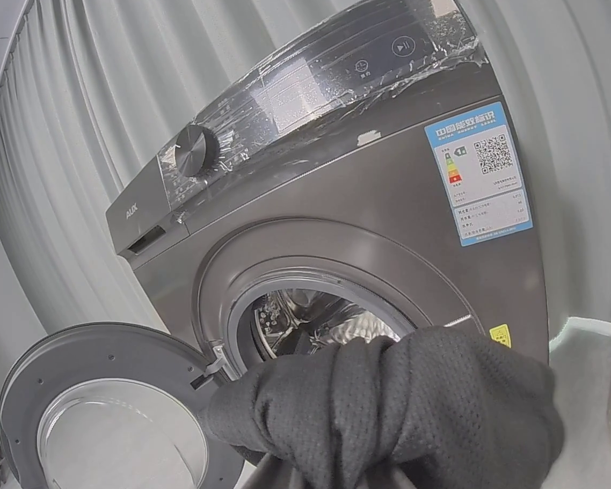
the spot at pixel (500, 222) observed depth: 0.212 m
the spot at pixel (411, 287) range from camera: 0.277 m
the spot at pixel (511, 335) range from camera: 0.236 m
